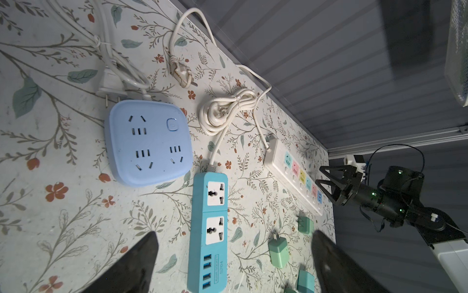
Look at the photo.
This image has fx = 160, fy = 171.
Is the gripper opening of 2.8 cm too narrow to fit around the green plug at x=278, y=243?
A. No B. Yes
B.
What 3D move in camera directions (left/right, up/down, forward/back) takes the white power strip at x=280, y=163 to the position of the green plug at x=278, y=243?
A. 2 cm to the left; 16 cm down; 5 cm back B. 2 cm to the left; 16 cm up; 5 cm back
A.
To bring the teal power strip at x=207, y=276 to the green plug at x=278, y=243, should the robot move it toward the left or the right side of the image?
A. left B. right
B.
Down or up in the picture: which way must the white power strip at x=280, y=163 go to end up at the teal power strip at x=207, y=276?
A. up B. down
B.
